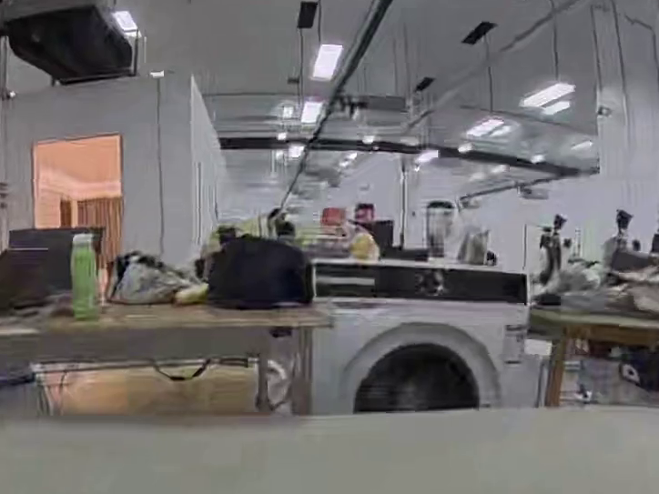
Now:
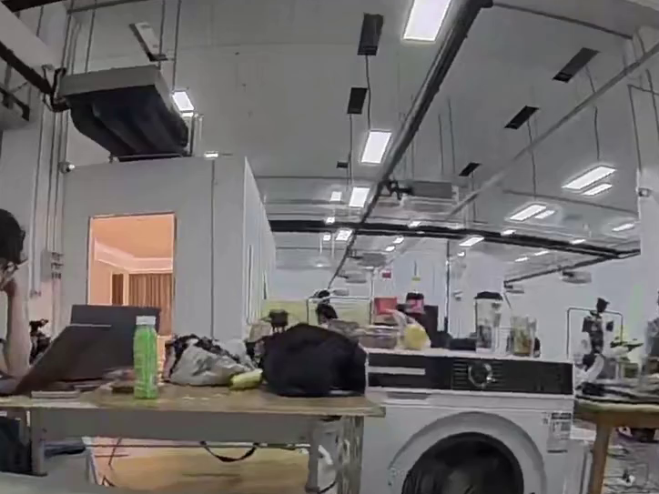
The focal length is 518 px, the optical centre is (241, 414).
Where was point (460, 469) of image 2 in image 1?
[413, 380]
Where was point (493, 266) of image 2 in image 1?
[449, 181]
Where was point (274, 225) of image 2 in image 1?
[224, 143]
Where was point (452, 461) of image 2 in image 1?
[405, 373]
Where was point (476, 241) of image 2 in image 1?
[432, 157]
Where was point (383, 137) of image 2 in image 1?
[334, 52]
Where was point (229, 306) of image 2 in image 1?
[179, 226]
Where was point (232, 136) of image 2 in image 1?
[178, 54]
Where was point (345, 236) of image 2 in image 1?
[297, 152]
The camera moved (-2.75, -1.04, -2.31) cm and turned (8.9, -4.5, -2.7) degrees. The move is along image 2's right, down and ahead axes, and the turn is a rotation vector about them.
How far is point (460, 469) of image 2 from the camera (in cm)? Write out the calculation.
Same point in image 1: (413, 380)
Lens distortion: too large to triangulate
Estimated depth: about 131.2 cm
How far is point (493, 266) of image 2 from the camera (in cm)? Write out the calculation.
Same point in image 1: (449, 181)
Lens distortion: too large to triangulate
Estimated depth: about 727.6 cm
